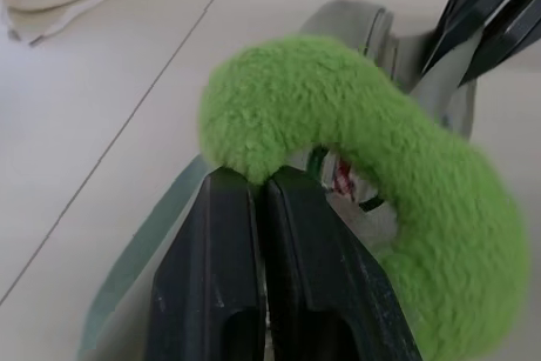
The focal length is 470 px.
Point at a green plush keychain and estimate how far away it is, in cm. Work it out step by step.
Position in the image: (363, 155)
Opposite edges: (235, 55), (514, 315)
Span in pixels = sqrt((514 - 235)^2 + (315 - 55)^2) = 381 px
Actual span: about 7.4 cm
Distance from the camera = focal length * actual span / span in pixels = 470 * 7.4 / 381 = 9.1 cm
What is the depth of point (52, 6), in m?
0.48
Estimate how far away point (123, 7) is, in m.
0.48
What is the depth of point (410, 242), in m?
0.09
